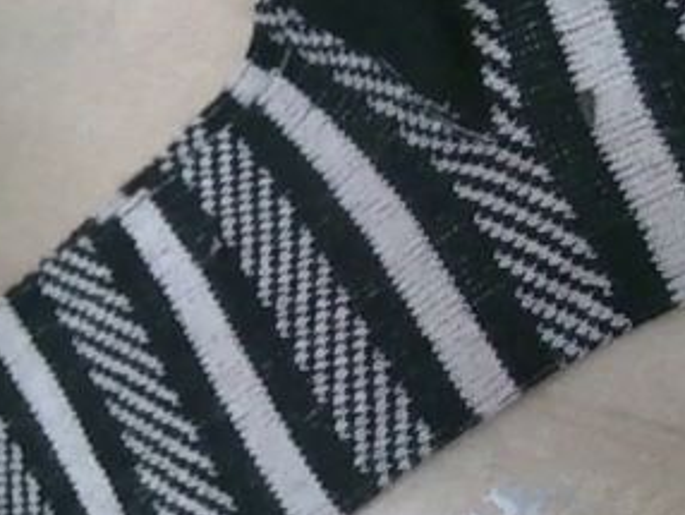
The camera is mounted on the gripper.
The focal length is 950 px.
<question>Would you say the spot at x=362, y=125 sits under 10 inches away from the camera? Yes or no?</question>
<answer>yes</answer>
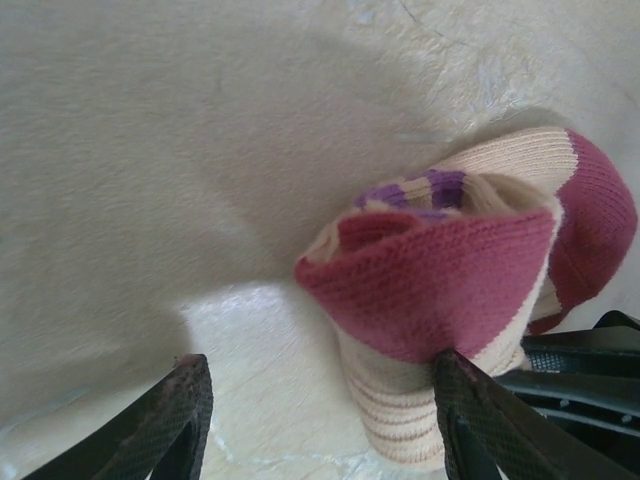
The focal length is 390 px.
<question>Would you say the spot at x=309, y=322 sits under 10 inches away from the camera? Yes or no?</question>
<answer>yes</answer>
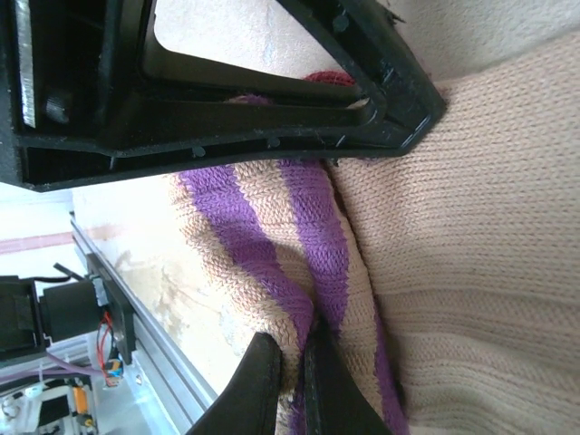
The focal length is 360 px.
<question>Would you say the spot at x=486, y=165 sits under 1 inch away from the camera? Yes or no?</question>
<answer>no</answer>
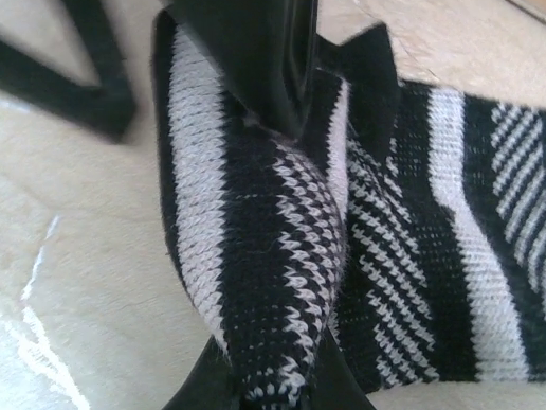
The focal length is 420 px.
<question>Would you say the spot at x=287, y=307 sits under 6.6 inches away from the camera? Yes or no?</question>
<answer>yes</answer>
